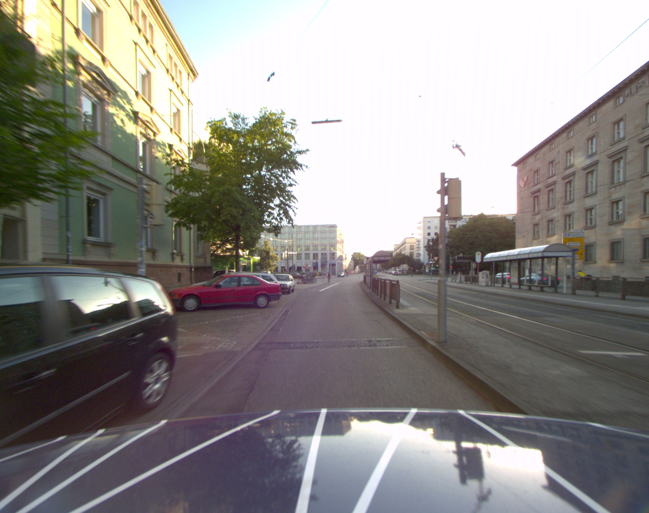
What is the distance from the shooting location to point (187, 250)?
1890 cm

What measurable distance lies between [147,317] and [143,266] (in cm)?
1266

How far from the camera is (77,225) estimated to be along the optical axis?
9892mm

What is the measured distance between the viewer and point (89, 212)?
11290 mm

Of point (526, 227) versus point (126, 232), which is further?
point (526, 227)

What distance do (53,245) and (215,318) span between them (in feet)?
18.9

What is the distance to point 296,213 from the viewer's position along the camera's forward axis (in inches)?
695

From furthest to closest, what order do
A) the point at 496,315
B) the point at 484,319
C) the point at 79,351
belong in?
the point at 496,315 > the point at 484,319 > the point at 79,351

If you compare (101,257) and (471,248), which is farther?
(471,248)

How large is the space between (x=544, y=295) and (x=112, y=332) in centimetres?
2038

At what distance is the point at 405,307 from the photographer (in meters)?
11.0

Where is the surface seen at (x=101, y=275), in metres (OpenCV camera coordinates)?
(-9.08, 0.79, 10.79)

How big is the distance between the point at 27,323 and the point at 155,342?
4.25 ft

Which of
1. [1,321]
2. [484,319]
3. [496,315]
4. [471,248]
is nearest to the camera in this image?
[1,321]

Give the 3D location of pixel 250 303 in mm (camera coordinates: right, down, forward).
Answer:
(-3005, 1960, 10710)

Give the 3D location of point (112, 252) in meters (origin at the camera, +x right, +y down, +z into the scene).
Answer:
(-9.17, -0.13, 11.56)

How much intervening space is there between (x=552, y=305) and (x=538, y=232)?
124 ft

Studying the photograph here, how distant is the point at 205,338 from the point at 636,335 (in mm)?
11044

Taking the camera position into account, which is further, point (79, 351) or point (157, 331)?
point (157, 331)

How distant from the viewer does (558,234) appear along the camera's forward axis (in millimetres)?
36455

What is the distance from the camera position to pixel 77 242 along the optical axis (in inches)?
389

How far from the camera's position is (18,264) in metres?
7.73

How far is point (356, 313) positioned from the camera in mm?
10315
